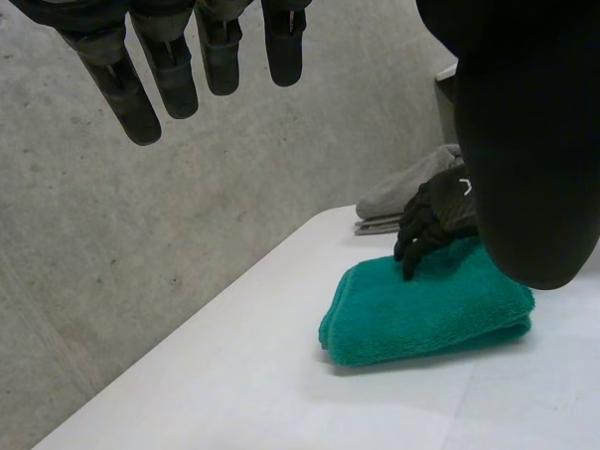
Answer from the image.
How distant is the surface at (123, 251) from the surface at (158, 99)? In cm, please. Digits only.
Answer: 30
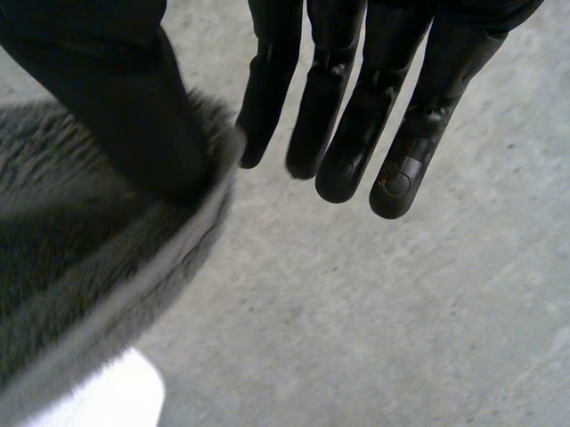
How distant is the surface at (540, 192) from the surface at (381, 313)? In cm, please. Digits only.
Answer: 42
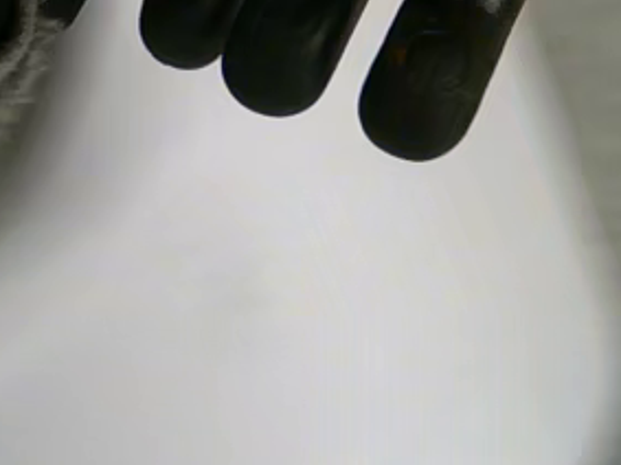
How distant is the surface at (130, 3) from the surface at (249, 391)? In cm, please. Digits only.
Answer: 15
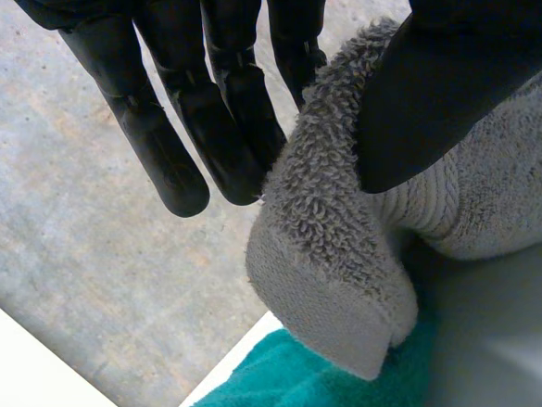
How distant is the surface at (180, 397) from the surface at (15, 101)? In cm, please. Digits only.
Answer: 53
